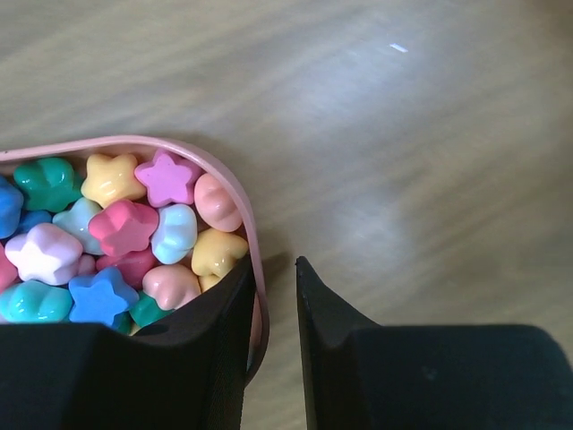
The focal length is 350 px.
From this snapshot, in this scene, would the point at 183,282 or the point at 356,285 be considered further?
the point at 356,285

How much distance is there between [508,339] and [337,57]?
135mm

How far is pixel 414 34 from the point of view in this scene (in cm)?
14.4

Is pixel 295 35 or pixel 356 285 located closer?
pixel 295 35

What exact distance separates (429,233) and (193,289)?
0.109 metres

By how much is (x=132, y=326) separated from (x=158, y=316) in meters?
0.013

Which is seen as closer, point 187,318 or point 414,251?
point 187,318

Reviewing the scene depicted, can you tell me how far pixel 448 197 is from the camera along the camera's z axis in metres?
0.161

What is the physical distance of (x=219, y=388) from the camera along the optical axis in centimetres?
7.5

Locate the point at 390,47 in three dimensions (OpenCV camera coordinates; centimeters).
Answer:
(4.2, -7.1, 14.4)

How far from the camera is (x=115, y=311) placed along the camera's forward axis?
0.401ft

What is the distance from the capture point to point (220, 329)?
7.8 cm

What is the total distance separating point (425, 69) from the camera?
148 millimetres

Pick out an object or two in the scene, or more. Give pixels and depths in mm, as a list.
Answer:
- pink tray (179, 143): 133 mm

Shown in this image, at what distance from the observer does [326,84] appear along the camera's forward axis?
0.145 metres

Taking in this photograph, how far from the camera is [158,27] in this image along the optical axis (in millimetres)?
135

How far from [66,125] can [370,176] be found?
0.128m

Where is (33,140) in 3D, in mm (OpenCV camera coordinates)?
(-103, -32, 140)
